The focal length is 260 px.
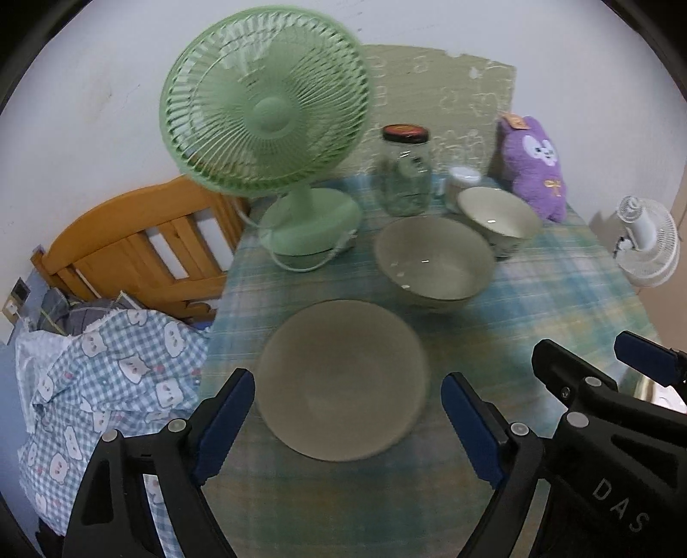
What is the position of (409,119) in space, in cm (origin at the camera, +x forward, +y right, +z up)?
(38.8, 11.5, 32.6)

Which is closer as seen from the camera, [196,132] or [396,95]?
[196,132]

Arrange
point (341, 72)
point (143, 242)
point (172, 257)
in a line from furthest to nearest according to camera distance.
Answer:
point (172, 257) → point (143, 242) → point (341, 72)

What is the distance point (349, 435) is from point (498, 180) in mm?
572

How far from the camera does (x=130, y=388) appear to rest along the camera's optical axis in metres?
0.449

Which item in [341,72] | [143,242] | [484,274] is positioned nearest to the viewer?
[341,72]

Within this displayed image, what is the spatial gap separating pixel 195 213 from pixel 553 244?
710mm

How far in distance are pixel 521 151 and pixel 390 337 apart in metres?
0.433

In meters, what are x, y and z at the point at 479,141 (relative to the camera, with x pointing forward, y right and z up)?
(0.413, 0.268, 0.320)

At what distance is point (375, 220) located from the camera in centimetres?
40.3

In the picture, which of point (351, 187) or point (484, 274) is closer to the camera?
point (484, 274)

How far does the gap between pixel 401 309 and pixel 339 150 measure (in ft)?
0.629

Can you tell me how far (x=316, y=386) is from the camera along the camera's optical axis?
0.686 feet

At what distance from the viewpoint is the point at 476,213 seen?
33.1 cm

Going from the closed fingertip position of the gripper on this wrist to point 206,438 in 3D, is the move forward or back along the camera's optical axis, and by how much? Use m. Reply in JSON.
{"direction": "back", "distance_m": 0.063}

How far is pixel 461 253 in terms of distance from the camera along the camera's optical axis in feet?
0.900

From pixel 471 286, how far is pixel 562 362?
0.190 metres

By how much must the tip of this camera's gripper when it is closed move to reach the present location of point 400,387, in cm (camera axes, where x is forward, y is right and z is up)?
(5.0, 3.9, -2.9)

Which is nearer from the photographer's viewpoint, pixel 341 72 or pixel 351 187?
pixel 341 72

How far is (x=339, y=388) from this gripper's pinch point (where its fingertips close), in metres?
0.088

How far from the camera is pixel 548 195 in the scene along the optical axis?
13.55 inches

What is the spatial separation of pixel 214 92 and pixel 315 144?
0.114 meters

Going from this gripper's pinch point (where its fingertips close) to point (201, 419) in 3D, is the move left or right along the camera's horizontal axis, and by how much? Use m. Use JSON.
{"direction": "left", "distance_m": 0.050}

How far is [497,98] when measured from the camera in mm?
333

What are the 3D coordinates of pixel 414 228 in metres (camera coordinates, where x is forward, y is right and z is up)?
(0.288, 0.078, 0.081)

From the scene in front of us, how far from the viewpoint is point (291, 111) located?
18.3cm

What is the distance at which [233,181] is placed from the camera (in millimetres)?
233
